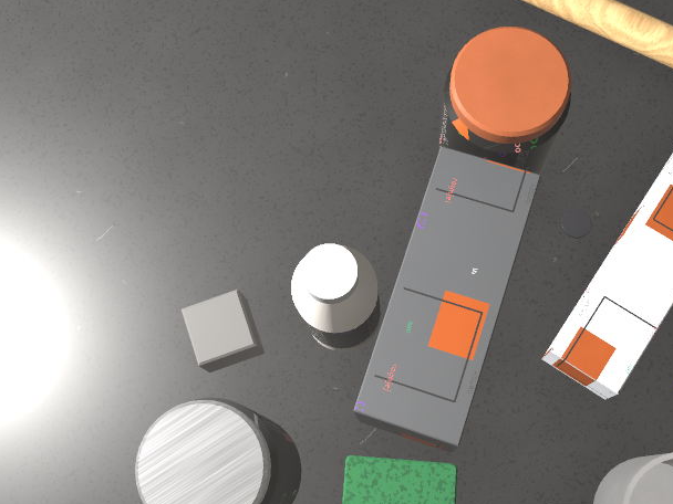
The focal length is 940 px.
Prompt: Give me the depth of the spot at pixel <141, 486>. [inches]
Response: 18.0 in.

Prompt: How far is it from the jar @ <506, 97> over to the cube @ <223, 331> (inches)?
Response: 8.6 in

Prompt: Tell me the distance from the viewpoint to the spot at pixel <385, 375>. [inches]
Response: Somewhere near 20.3 in.

